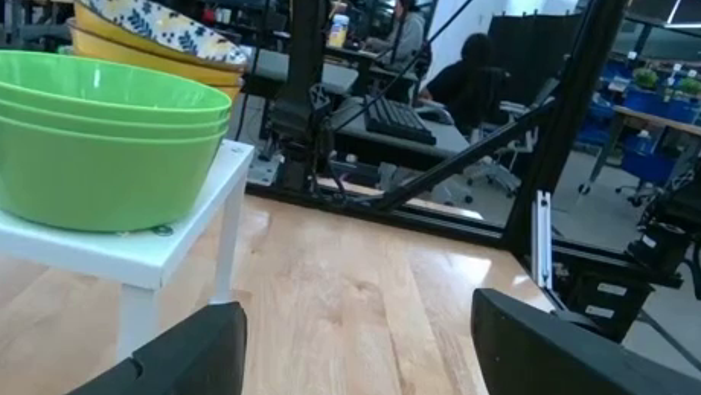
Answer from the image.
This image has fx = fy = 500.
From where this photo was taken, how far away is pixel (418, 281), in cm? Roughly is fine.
62 cm
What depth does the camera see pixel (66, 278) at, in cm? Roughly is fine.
44 cm
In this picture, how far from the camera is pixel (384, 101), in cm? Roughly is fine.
140 cm
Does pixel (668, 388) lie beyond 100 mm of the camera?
No
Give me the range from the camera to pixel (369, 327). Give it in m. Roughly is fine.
0.49 m
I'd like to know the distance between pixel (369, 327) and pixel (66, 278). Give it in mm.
295 mm
